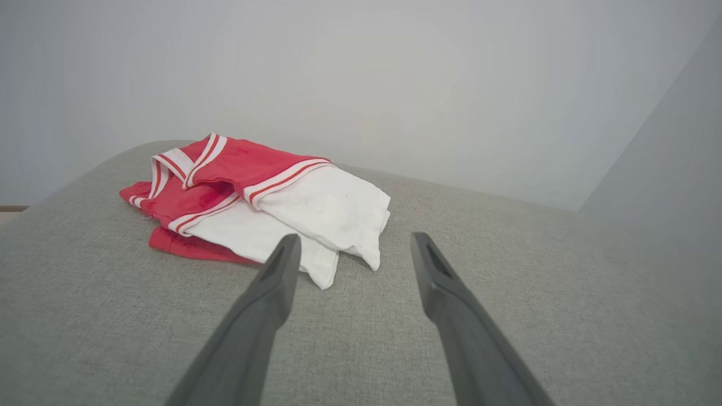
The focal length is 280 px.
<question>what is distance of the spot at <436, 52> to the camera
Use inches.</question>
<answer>21.5 in</answer>
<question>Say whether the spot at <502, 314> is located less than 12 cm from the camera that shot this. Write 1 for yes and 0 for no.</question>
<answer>0</answer>
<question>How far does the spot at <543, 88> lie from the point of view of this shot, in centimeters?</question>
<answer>58.5 cm</answer>
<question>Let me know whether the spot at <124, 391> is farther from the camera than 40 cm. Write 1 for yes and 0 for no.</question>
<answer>0</answer>
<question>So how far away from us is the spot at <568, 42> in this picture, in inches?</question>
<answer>21.2 in</answer>
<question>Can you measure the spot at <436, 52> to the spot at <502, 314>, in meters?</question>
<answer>0.492 m</answer>
